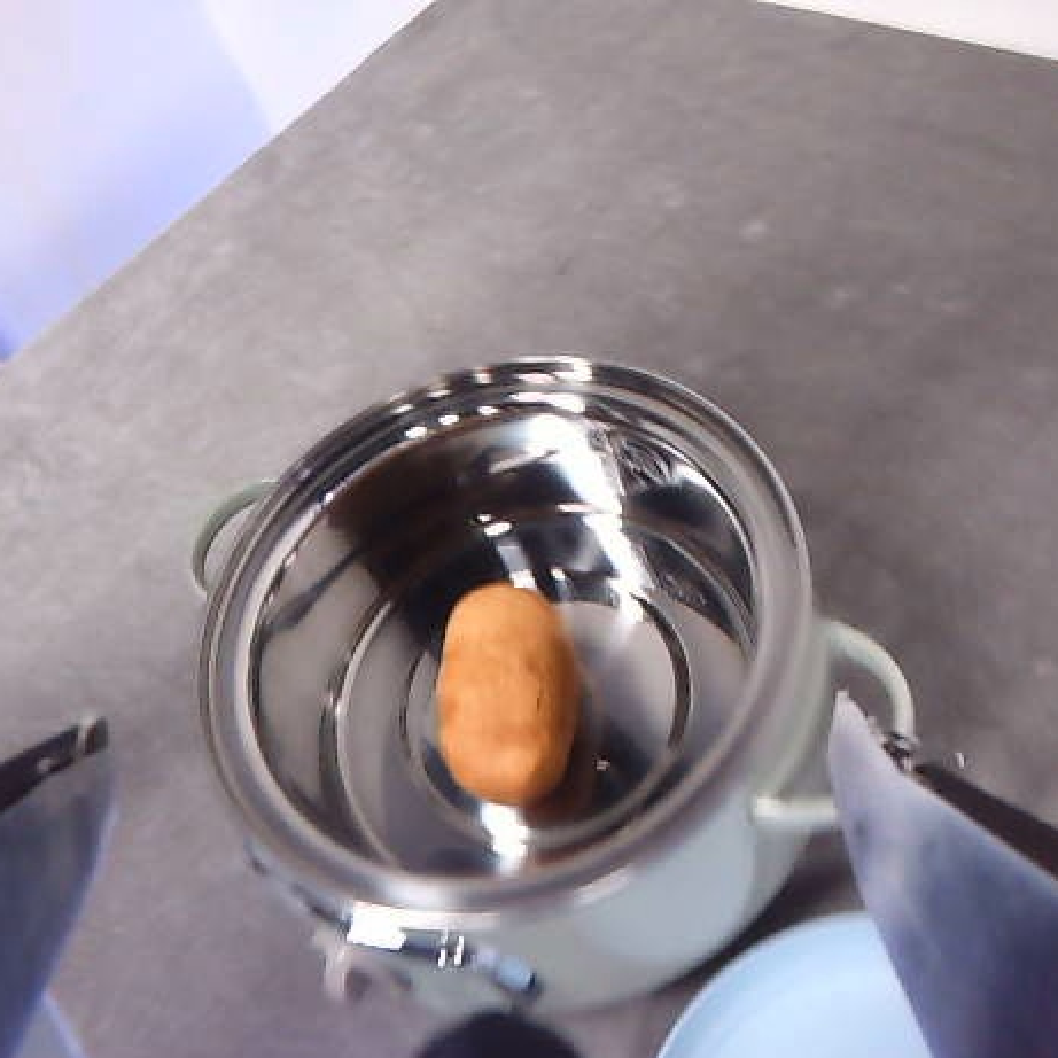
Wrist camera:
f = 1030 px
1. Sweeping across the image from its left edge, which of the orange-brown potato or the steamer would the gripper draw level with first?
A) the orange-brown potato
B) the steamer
B)
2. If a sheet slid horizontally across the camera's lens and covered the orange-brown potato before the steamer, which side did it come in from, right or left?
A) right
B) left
A)
